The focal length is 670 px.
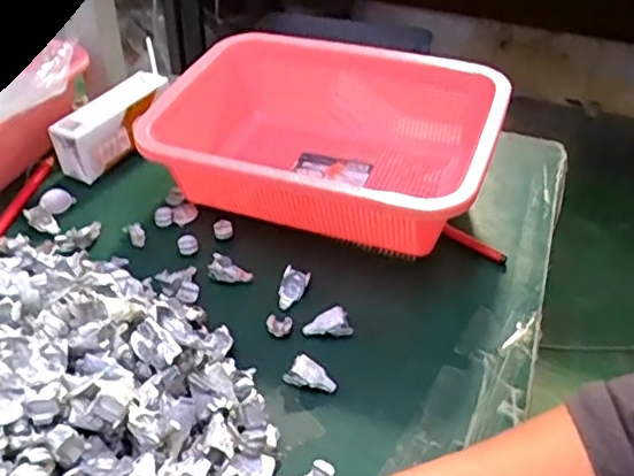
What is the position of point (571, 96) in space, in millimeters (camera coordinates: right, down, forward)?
(838, -467, 2199)

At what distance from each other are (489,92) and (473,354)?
0.704 feet

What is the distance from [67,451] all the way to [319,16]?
188.4 centimetres

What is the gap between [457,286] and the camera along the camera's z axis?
49.7cm

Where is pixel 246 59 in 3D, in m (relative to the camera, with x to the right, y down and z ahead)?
(-0.063, -0.159, 0.596)

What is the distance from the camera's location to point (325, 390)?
1.365ft

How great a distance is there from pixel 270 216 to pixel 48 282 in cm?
16.8

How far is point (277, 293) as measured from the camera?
47.8 centimetres

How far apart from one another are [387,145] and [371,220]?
0.498 ft

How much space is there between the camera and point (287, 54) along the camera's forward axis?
1.963 feet

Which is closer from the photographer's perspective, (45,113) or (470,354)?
(470,354)

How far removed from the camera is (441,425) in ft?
1.32

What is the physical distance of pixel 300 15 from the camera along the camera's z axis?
205.3 cm

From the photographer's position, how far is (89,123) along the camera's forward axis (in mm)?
563

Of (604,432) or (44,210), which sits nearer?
(604,432)

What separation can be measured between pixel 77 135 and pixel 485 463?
42.9cm

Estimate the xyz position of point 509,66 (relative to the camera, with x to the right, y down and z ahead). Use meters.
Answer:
(0.653, -0.583, 2.266)

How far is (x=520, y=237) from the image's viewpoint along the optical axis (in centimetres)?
53.9

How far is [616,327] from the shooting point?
1518 mm

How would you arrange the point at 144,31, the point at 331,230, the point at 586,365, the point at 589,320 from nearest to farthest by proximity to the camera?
the point at 331,230 → the point at 586,365 → the point at 589,320 → the point at 144,31

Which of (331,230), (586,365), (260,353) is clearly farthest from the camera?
(586,365)

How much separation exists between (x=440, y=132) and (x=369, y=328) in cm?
22.4

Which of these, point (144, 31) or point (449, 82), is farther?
point (144, 31)
